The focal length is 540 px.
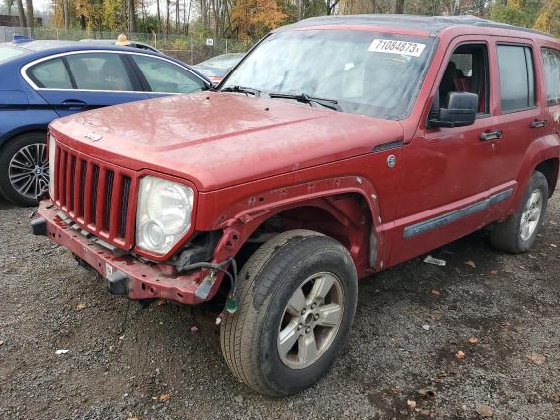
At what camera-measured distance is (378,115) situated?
3399 millimetres

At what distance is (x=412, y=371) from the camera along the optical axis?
3327 millimetres

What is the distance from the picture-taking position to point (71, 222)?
10.5 ft

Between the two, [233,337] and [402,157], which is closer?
[233,337]

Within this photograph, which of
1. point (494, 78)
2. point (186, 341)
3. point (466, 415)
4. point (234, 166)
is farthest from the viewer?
point (494, 78)

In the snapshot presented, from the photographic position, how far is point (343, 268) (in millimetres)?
3026

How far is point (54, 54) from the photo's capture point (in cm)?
587

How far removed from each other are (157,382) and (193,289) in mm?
906

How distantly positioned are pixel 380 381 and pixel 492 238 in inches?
104

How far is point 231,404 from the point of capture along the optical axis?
2960 mm

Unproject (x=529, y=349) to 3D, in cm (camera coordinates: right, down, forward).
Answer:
(170, 95, 367)

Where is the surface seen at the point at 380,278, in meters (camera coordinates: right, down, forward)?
(0.85, 0.58, 4.57)

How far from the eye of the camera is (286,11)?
41.9m

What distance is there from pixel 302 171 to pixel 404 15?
83.7 inches

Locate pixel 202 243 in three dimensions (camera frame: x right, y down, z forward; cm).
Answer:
(-37, 16, 259)

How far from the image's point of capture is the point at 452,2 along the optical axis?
168ft

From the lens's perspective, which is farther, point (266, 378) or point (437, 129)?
point (437, 129)

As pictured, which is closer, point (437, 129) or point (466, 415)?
point (466, 415)

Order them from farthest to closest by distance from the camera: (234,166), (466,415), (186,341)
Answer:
(186,341)
(466,415)
(234,166)

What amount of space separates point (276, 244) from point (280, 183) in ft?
1.12

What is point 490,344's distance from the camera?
12.1 ft

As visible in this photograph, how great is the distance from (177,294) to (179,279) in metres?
0.08

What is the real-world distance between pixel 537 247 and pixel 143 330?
4.12m
